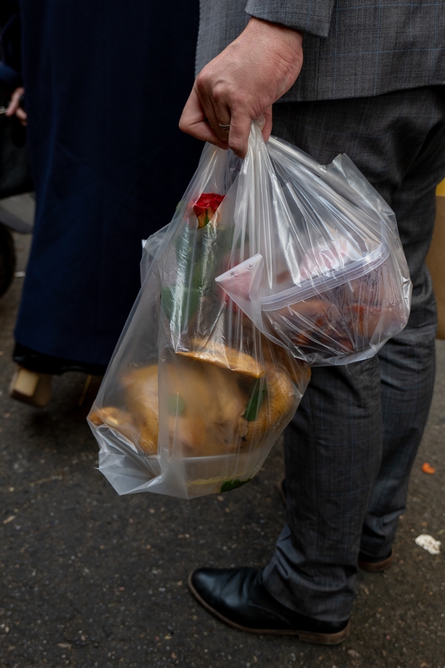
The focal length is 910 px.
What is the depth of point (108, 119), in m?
1.69
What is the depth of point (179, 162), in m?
1.72
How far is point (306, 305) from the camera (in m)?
1.21
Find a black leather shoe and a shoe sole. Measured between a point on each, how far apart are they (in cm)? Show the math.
Black leather shoe: at (257, 606), depth ≈ 150.5 cm
Shoe sole: at (274, 631), depth ≈ 151.3 cm
Gap across the image ≈ 5.1 cm
Depth gap = 151.3 - 150.5 = 0.8 cm
Distance = √(gap across the image² + depth gap²) = √(5.1² + 0.8²) = 5.2 cm
